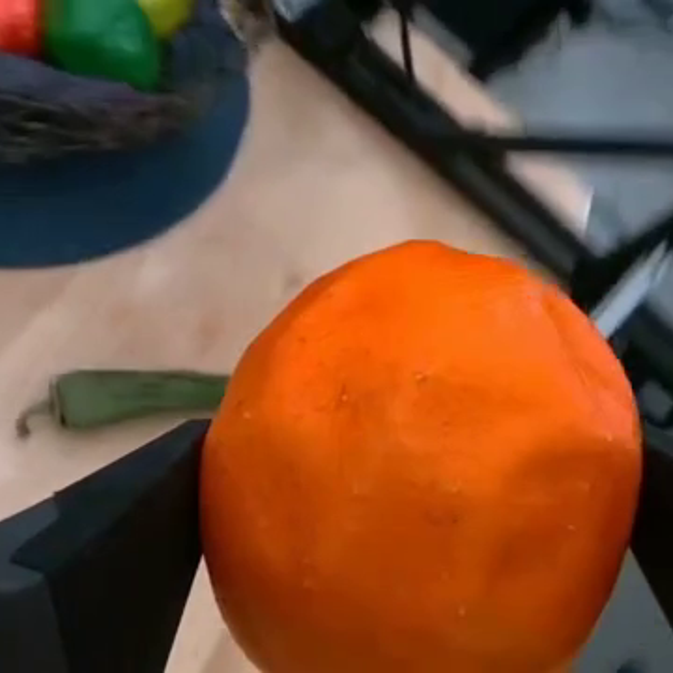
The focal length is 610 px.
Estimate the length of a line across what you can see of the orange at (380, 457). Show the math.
True size ≈ 6.3 cm
Endpoints: (204, 457), (640, 457)
Apparent size = 640 - 204 = 436 px
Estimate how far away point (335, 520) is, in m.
0.074
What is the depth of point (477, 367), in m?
0.077
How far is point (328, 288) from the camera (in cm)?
9.0
